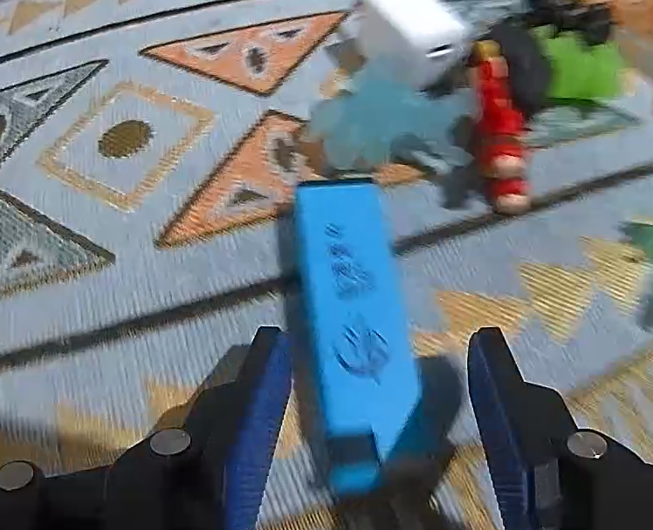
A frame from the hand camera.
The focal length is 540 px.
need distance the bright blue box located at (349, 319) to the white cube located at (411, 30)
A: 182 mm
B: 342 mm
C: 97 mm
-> C
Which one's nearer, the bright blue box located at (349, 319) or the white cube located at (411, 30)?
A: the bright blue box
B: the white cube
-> A
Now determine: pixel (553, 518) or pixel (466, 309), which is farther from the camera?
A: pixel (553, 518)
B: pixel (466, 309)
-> B
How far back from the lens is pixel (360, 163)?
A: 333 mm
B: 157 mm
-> B
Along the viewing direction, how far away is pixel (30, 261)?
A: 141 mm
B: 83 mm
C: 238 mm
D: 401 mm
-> A
